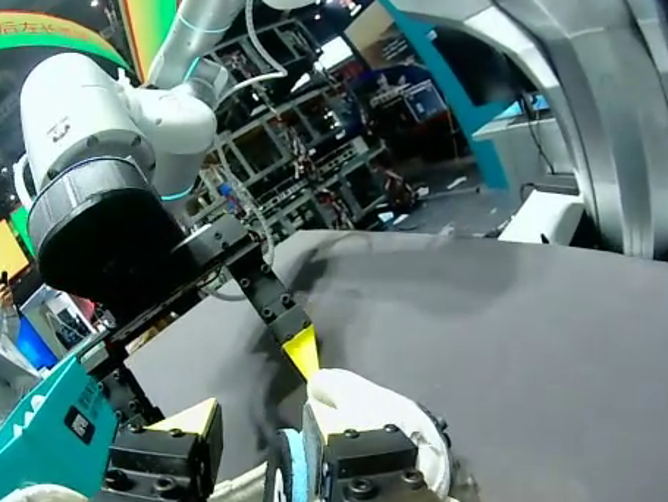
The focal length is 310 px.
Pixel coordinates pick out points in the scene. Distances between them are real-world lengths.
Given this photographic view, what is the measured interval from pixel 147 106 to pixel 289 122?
7.628 feet

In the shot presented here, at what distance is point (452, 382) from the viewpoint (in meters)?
0.216

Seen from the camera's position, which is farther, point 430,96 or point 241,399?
point 430,96

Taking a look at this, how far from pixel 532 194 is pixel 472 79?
507 millimetres

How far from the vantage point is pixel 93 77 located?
0.174 meters

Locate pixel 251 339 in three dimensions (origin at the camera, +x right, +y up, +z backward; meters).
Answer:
(-0.127, -0.139, -0.460)

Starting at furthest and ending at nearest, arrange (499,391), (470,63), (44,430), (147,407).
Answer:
(470,63), (44,430), (499,391), (147,407)

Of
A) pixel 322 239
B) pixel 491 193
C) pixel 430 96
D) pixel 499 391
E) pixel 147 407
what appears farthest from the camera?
pixel 430 96

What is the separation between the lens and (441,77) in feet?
6.342

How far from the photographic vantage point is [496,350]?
0.219 m

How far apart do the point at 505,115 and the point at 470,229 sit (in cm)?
105.8

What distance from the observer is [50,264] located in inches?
3.52

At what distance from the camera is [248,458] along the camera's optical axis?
0.233 metres

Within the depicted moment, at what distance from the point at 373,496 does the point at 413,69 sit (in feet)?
17.266

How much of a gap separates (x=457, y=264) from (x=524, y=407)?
21.6 cm

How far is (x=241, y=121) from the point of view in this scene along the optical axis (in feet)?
7.355

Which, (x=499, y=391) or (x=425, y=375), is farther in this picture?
(x=425, y=375)

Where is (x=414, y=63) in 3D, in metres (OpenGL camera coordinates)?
(1.397, 2.961, -4.174)

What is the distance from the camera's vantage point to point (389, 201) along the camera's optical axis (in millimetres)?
2914

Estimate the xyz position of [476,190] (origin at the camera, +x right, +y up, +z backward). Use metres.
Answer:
(1.280, 0.562, -2.536)

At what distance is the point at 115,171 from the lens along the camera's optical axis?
0.107m

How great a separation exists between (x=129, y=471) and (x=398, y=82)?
208.26 inches
